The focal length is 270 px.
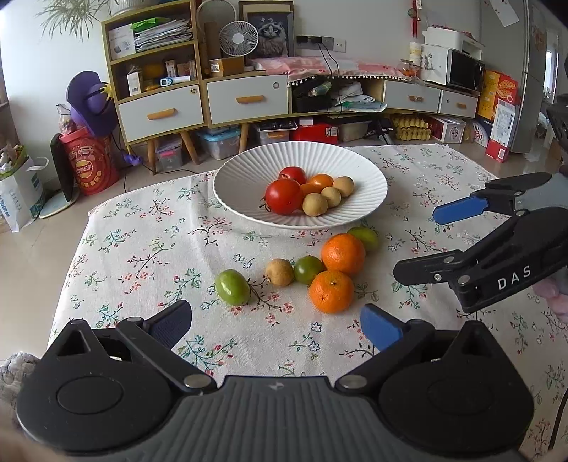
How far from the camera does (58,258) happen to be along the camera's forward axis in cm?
75.8

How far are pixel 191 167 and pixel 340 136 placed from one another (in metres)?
0.78

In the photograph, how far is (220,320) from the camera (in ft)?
0.70

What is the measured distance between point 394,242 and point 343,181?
0.09 meters

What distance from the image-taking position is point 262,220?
0.25 metres

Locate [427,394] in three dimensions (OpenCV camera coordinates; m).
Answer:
(0.037, 0.037, 0.049)

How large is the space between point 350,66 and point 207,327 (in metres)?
1.32

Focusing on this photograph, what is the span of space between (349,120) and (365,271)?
122.3 cm

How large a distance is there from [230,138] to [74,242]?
2.726 ft

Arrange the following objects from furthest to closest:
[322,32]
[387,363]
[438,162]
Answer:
[322,32] > [438,162] > [387,363]

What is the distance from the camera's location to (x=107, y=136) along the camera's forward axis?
1011mm

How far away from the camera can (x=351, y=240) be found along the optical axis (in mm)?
227

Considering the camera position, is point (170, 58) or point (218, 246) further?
point (170, 58)

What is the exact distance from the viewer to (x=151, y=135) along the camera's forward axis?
98.5 cm

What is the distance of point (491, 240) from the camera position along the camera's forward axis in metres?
0.11

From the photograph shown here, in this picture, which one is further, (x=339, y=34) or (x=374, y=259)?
(x=339, y=34)

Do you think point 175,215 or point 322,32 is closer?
point 175,215

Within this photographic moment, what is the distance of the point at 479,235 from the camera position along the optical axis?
0.28 meters

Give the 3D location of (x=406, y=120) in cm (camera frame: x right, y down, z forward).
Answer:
(77.8, -73.2, 131.9)

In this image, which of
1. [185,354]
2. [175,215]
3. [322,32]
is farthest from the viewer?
[322,32]

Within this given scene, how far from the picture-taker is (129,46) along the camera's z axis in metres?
0.72

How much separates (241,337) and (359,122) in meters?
1.36

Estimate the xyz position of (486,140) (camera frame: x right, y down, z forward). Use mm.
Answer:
(1597, -778, 1419)
